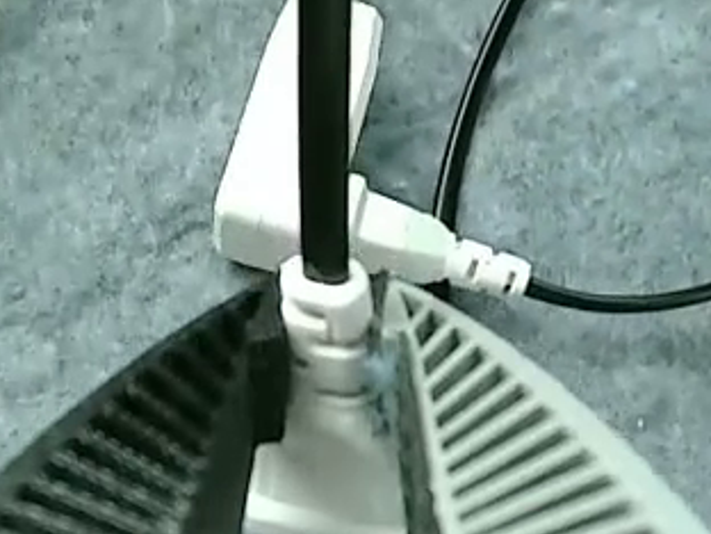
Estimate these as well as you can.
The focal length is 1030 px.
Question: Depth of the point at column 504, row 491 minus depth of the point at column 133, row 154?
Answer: Approximately -0.12 m.

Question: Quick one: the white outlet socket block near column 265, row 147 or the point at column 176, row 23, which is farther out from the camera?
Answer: The point at column 176, row 23.

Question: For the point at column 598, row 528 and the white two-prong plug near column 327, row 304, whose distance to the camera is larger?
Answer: The white two-prong plug near column 327, row 304.

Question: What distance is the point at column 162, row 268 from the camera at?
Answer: Approximately 0.20 m.

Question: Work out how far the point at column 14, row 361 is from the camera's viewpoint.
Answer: Approximately 0.20 m.

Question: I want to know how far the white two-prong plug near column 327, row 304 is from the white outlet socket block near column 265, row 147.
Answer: Approximately 0.07 m.

